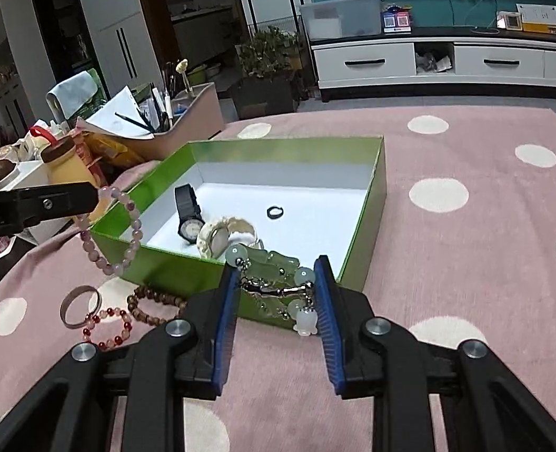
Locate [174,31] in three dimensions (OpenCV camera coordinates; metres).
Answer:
(-0.963, -1.739, 2.454)

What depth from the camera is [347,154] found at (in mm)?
361

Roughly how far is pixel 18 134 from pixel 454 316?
15.363ft

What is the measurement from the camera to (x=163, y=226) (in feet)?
1.37

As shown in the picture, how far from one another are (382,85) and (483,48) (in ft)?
2.19

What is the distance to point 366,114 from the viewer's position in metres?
0.56

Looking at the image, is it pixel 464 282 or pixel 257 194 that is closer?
pixel 464 282

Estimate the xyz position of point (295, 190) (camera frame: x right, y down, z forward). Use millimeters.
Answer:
(23, -46, 419)

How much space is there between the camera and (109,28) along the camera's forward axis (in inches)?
91.00

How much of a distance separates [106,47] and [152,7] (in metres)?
0.68

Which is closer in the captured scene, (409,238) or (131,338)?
(131,338)

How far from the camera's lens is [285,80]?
1736 mm

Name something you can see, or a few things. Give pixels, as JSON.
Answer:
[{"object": "jade charm bracelet", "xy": [271, 263]}, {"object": "pale pink bead bracelet", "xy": [114, 232]}]

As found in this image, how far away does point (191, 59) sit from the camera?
3003 mm

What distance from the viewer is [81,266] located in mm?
386

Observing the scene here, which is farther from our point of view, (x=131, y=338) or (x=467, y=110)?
(x=467, y=110)

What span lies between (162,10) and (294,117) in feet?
8.44

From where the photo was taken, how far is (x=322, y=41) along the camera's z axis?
165.1 cm
